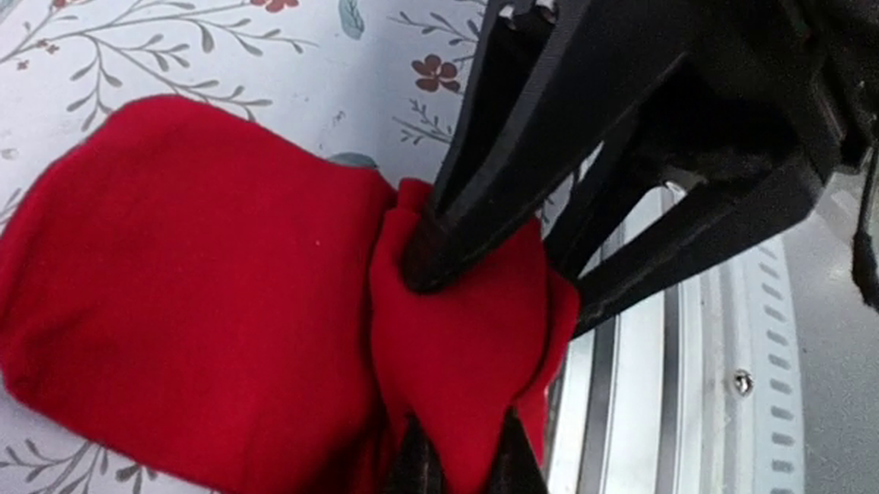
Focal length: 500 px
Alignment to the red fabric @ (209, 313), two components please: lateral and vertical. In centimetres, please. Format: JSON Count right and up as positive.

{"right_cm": -5, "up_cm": 2}

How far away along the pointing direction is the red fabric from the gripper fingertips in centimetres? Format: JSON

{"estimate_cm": 1}

